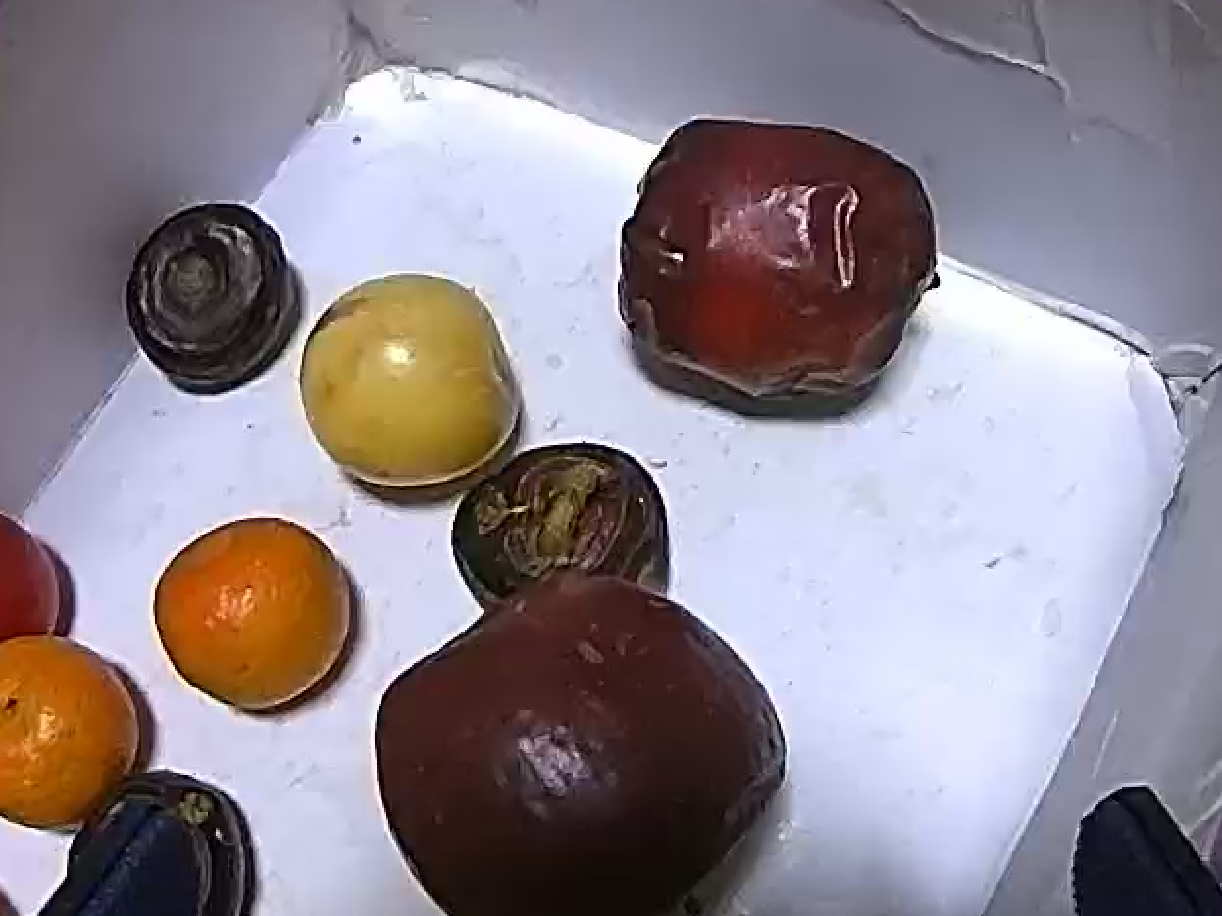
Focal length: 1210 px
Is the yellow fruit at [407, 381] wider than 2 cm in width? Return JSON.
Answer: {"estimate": true}
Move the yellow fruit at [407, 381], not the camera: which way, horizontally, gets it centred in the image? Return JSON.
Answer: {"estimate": "right"}
